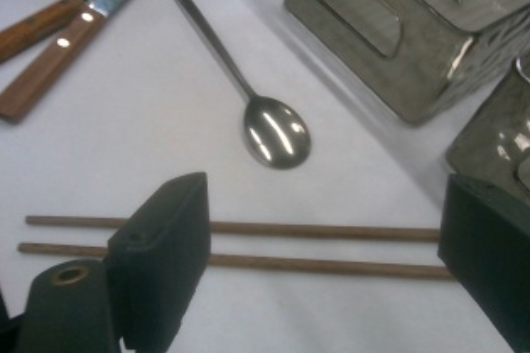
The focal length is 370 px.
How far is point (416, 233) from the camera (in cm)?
20.4
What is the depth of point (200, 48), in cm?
26.3
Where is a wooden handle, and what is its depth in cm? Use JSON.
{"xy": [17, 98], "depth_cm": 21.7}
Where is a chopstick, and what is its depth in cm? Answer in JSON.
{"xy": [233, 260], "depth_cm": 18.9}
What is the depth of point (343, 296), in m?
0.187
